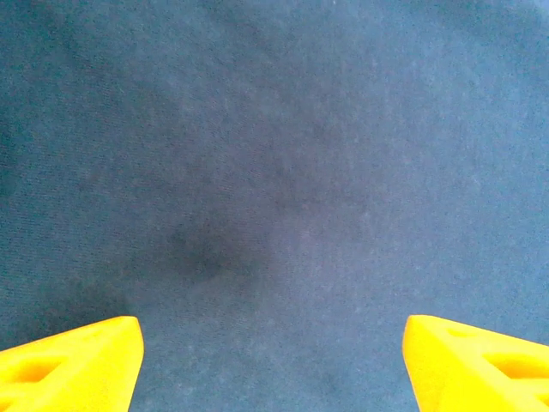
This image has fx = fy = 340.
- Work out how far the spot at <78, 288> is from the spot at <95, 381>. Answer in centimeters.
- approx 4.2 centimeters
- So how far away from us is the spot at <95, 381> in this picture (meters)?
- Roughly 0.071 meters.
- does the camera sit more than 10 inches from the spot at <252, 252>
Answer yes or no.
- No
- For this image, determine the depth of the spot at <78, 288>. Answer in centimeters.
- I'd say 10.5 centimeters.
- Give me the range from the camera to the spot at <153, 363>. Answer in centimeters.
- Looks like 11.6 centimeters.
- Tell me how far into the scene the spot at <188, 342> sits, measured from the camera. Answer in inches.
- Approximately 4.7 inches.
